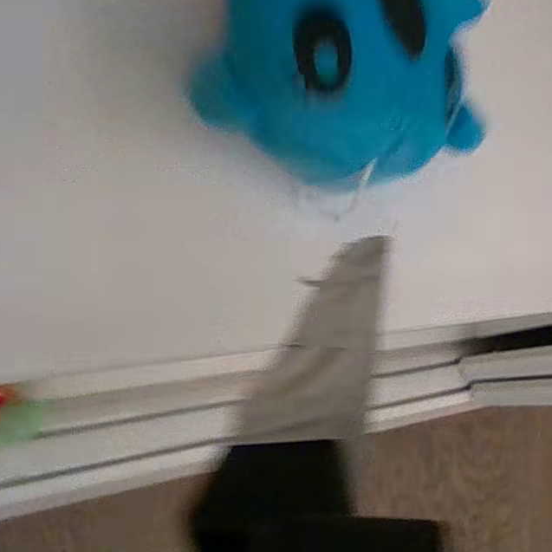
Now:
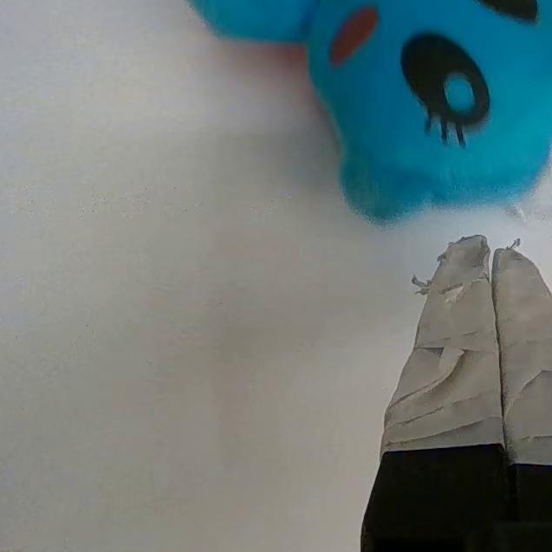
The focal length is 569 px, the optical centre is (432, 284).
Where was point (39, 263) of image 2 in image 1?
[31, 61]
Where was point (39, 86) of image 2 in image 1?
out of view
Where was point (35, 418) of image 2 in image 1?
[39, 185]
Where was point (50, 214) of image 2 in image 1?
[37, 20]
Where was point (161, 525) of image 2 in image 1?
[143, 276]
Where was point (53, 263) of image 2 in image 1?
[43, 64]
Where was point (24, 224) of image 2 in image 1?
[14, 24]
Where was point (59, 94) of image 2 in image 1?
out of view
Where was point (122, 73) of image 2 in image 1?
out of view
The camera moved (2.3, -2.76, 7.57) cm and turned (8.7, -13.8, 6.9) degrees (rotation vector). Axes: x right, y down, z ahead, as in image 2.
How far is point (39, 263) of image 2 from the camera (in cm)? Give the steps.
Match in image 1: (31, 61)
Lens distortion: too large to triangulate
Depth by eye ≈ 18.4 cm
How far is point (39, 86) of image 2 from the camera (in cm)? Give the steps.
Match in image 1: out of view, so can't triangulate
Depth by eye ≈ 21.1 cm
